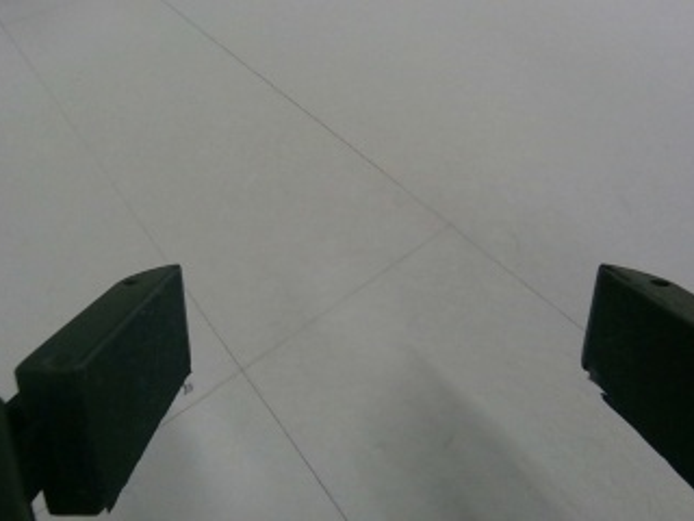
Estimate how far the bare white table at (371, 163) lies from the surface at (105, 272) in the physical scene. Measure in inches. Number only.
4.6
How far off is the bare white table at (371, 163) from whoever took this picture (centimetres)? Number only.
20.5
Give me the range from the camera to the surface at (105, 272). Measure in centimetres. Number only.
17.8
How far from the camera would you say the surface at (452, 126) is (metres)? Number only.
0.216
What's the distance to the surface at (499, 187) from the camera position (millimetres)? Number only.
193
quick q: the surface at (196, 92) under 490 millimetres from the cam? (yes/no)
Yes
